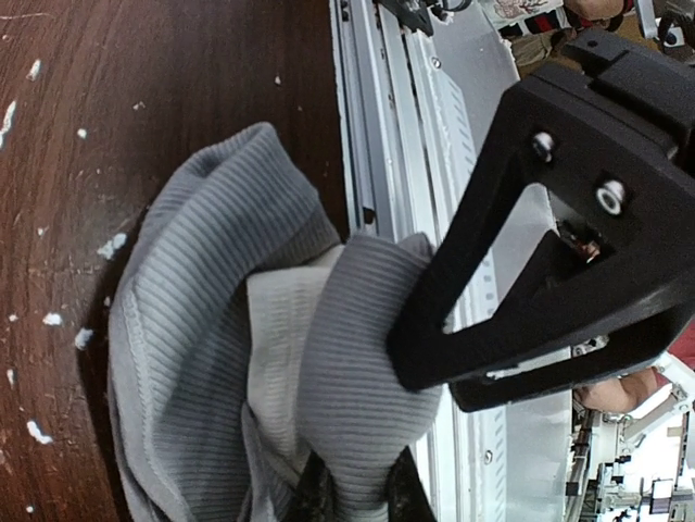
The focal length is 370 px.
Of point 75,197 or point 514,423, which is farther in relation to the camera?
point 514,423

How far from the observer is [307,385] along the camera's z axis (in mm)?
79

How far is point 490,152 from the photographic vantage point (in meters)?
0.082

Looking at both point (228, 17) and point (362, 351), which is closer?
point (362, 351)

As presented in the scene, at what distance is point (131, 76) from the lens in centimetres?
7.8

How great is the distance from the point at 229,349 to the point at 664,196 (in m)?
0.101

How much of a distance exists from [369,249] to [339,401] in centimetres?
3.5

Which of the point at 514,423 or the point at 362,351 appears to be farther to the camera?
the point at 514,423

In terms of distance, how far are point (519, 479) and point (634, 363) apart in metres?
0.253

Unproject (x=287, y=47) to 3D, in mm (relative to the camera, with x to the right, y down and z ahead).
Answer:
(-29, -91, 128)

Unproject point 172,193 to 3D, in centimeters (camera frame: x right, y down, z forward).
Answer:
(-4.5, -1.9, 8.0)

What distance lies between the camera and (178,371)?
0.234ft

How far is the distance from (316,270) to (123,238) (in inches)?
1.98

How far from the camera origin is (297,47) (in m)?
0.132

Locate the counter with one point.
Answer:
(65,131)

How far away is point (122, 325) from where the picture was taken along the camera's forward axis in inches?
2.41

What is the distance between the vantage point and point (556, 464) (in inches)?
16.99

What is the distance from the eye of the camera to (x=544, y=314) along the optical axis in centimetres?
6.5
